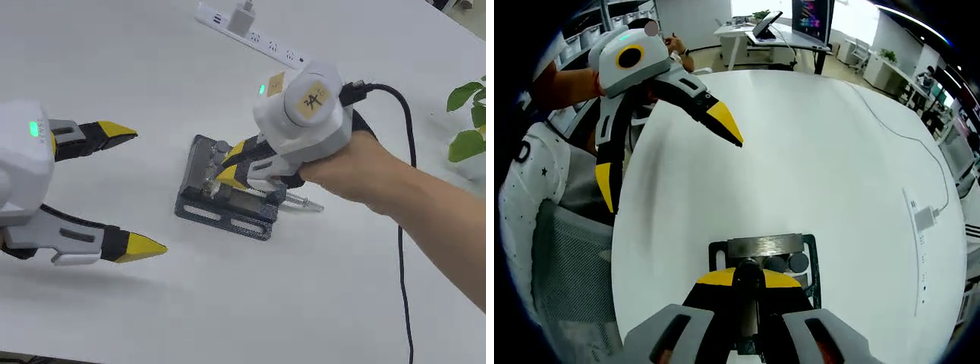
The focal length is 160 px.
Which has the larger distance to the camera, point x=741, y=156 or the vise at x=767, y=244? Tell me briefly.
Point x=741, y=156 is the farther one.
From this vantage point, how far off is the dark rubber stopper at x=747, y=267, in cm? Tell me briefly.
That's 12.1 cm.
What depth does the camera see point x=711, y=212 at, in cm? Tell me briefly.
About 21.7 cm from the camera.
What's farther from the viewpoint: point x=725, y=66 or point x=628, y=278? Tell me briefly.
That's point x=725, y=66.
From this vantage point, how far off is point x=764, y=225, in cm? Tell me briefly.
Somewhere near 20.7 cm.
Is point x=658, y=189 further away from the camera than point x=703, y=107? (yes/no)
yes
